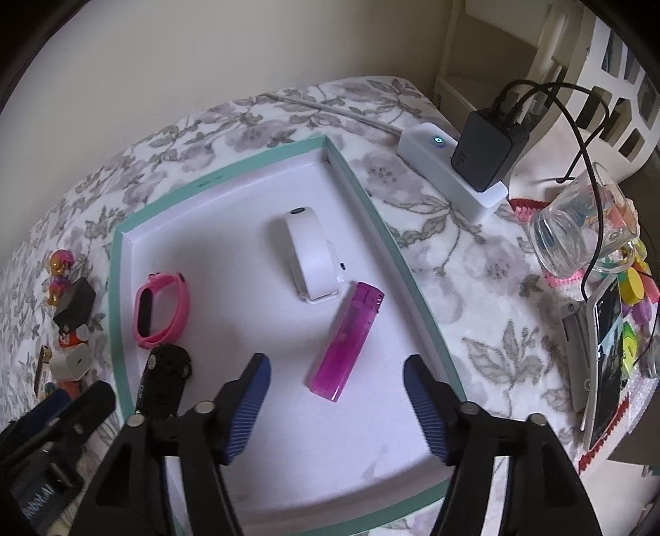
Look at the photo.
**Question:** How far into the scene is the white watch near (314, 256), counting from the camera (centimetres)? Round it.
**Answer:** 14

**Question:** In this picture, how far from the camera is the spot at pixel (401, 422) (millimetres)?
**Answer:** 148

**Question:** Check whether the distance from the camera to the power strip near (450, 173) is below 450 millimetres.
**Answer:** yes

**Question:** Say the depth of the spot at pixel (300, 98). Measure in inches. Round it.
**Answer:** 11

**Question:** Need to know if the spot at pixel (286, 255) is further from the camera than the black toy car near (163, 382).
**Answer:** yes

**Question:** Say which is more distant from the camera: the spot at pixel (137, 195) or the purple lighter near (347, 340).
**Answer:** spot at pixel (137, 195)

